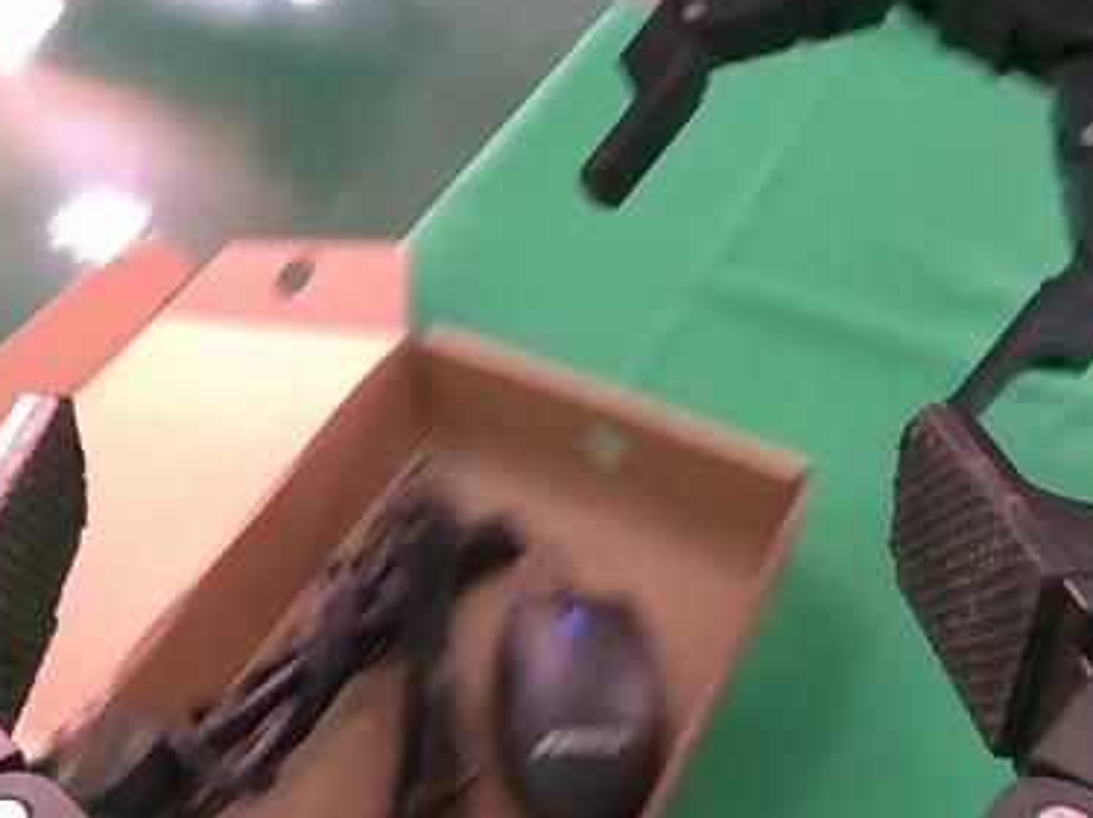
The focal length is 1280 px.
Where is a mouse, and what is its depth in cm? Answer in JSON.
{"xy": [577, 670], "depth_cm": 45.4}
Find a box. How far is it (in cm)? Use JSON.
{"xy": [267, 401], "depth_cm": 60.2}
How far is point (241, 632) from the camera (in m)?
0.52
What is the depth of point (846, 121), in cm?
72.9
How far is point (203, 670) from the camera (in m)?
0.50
